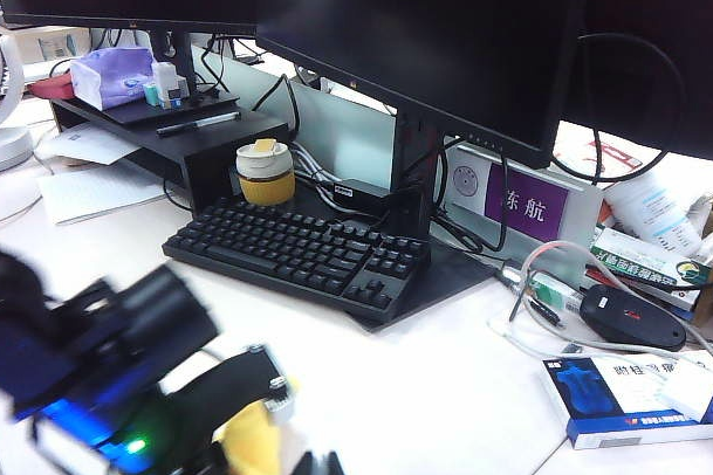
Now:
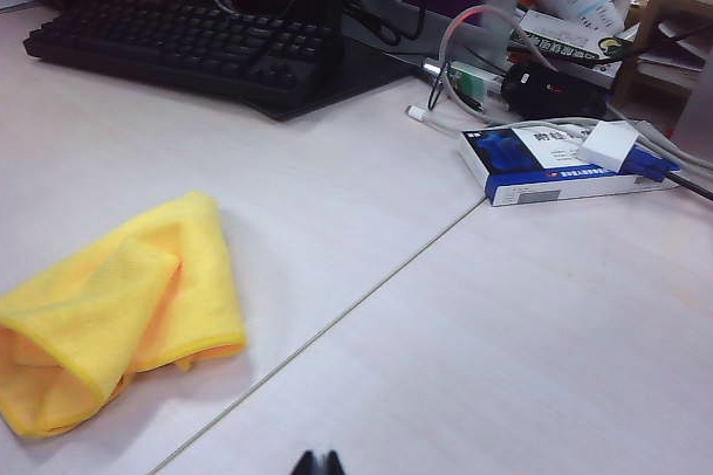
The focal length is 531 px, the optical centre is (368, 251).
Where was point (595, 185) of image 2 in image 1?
[676, 433]
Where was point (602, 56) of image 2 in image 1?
[680, 281]
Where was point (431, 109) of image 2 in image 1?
[512, 321]
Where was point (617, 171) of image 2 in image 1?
[699, 420]
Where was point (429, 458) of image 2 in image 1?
out of view
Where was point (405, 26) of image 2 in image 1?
[488, 238]
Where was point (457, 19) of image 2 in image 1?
[539, 248]
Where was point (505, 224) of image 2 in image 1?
[587, 471]
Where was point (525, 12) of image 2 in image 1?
[602, 230]
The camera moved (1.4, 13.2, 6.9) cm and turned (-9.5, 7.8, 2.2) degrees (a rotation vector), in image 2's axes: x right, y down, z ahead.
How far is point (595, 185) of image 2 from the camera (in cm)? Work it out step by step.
Match in image 1: (676, 433)
Lens distortion: small
Without the rotation = (676, 433) rotated by (9.5, -7.8, -2.2) degrees = (581, 321)
Shift in y = 321 - 185 = 136 px
Pixels from centre = 321 - 251 = 70 px
Depth = (focal length * move down - pixels from centre * move ahead) / shift = (531 * 13.2 - 70 * 6.9) / 136 = (7009.2 - 483) / 136 = 6526.2 / 136 = 48.0 cm
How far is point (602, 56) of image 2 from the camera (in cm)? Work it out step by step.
Match in image 1: (680, 281)
Lens distortion: small
Without the rotation = (680, 281) rotated by (9.5, -7.8, -2.2) degrees = (590, 184)
Shift in y = 184 - 56 = 128 px
Pixels from centre = 184 - 251 = -67 px
Depth = (focal length * move down - pixels from centre * move ahead) / shift = (531 * 13.2 - (-67) * 6.9) / 128 = (7009.2 - (-462.3)) / 128 = 7471.5 / 128 = 58.4 cm
